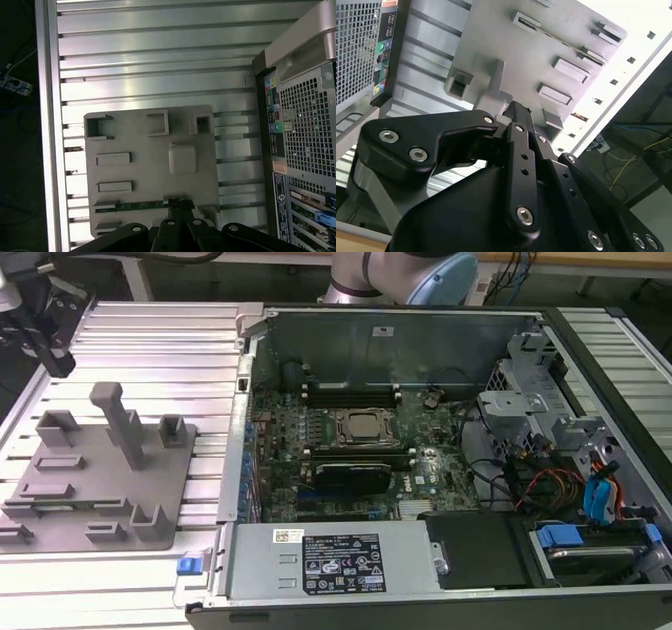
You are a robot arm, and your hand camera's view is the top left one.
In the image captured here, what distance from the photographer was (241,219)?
354mm

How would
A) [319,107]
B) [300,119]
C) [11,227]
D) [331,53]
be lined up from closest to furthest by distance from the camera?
[331,53]
[319,107]
[300,119]
[11,227]

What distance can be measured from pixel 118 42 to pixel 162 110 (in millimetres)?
153

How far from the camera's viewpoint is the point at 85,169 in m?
0.35

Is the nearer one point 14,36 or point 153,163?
point 153,163

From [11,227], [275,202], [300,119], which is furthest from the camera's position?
[11,227]

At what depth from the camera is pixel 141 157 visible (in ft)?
1.14

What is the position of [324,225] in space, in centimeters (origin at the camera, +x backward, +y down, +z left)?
(-23.3, 10.9, -17.8)

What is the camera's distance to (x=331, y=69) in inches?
8.17

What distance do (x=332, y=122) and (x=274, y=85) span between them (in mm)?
121

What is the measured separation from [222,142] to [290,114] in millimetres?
113

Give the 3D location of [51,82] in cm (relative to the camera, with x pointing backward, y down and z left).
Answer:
(-36.0, -8.1, 20.2)

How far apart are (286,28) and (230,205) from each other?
326mm

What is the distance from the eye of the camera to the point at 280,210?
13.26 inches

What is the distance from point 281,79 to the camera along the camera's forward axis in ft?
0.98

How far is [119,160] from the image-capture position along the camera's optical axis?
33.7 cm

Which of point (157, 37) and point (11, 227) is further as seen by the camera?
point (11, 227)

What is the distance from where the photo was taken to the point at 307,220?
28.1 cm

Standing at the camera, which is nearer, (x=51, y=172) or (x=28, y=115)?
(x=51, y=172)

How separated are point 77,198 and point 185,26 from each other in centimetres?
35.3

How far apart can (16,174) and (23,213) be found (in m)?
0.22

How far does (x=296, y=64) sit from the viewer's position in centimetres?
26.1

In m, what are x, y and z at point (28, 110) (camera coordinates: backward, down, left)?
(-1.164, -0.105, 0.786)
